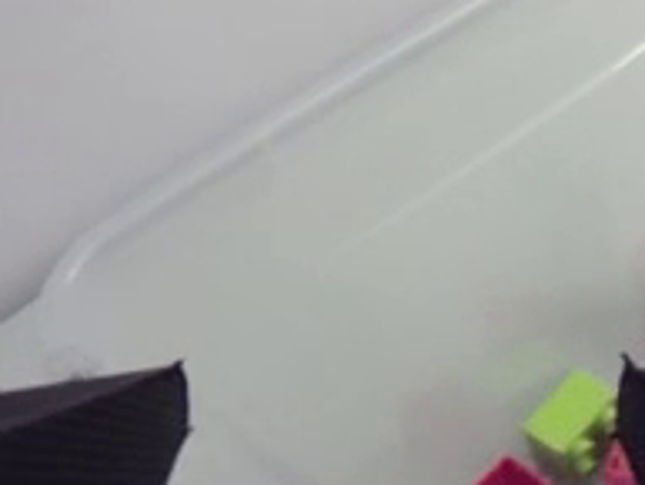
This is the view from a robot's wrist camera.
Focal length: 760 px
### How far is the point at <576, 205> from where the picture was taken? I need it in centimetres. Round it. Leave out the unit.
24

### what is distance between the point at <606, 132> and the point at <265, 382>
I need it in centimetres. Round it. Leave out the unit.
13

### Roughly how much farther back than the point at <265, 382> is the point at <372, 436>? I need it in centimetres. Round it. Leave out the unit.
3

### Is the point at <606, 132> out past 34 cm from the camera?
nope

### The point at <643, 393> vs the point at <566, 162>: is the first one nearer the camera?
yep

